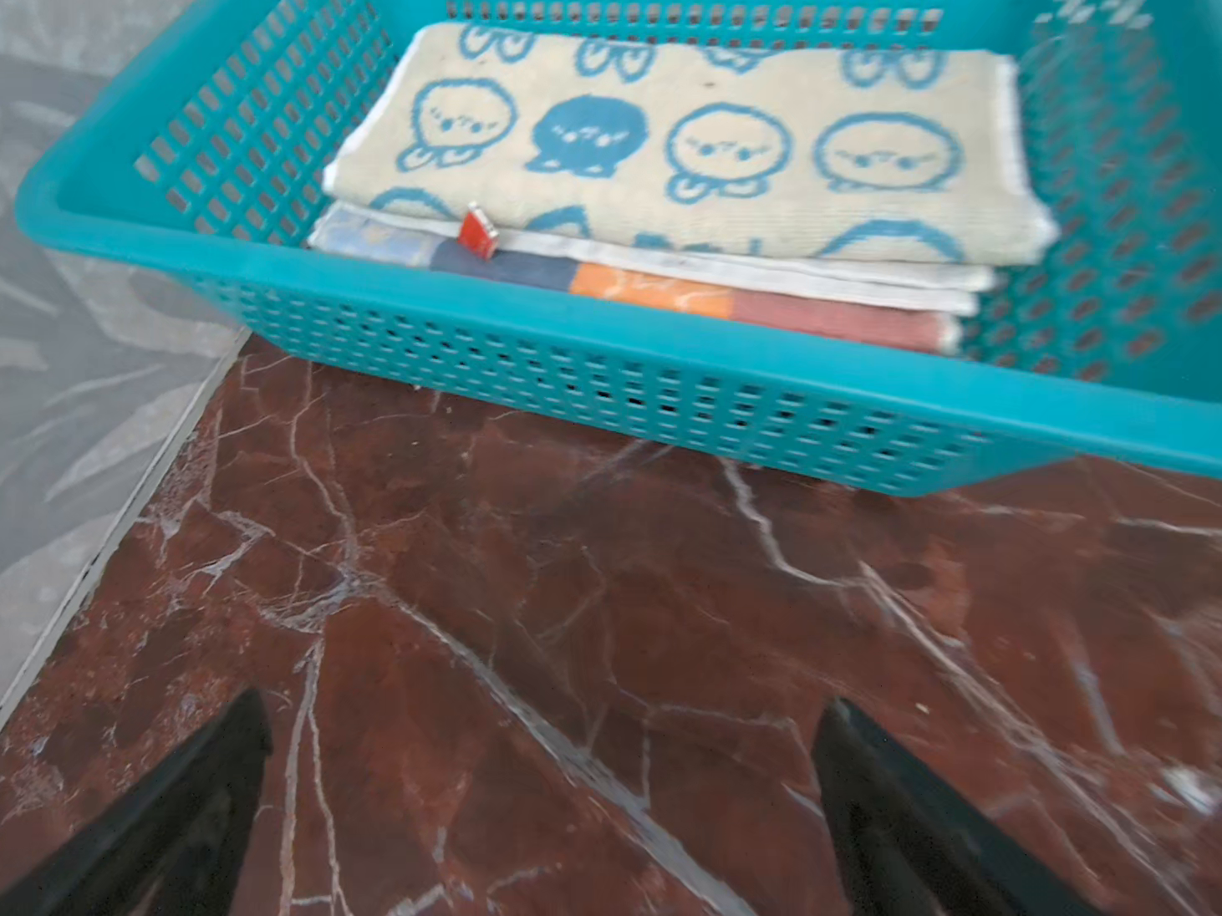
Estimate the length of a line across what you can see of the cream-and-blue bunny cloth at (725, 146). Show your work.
Real size ≈ 26.3 cm
Edge pixels: (360, 126), (1025, 163)
Size in pixels = sqrt((1025 - 360)^2 + (163 - 126)^2) = 666 px
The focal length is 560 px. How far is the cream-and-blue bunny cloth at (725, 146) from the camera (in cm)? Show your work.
Distance = focal length * real size / size in pixels = 560 * 26.3 / 666 = 22.1 cm
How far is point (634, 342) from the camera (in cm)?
12.3
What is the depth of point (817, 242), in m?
0.192
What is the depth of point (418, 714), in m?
0.192
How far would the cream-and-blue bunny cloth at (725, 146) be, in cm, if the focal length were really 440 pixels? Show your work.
Distance = focal length * real size / size in pixels = 440 * 26.3 / 666 = 17.4 cm
